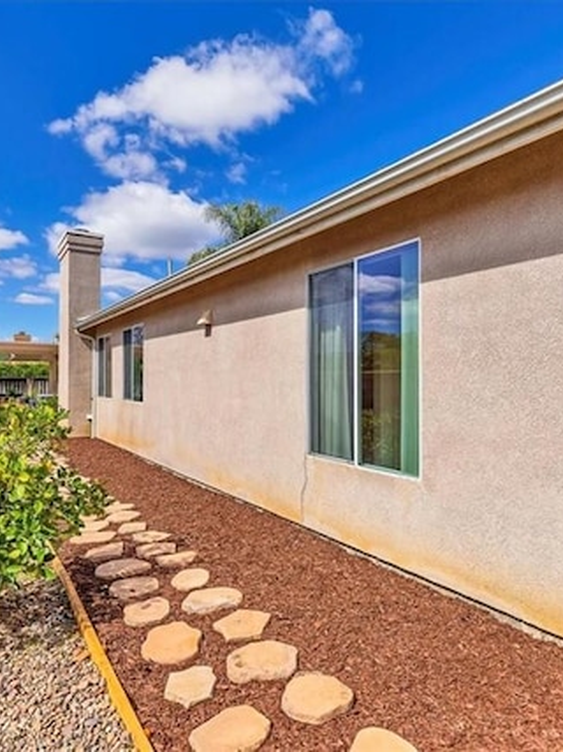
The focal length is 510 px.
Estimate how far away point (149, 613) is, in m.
3.764
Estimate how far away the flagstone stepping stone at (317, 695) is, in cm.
269.1
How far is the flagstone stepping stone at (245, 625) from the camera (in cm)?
352.8
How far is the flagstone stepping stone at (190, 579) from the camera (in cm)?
435.9
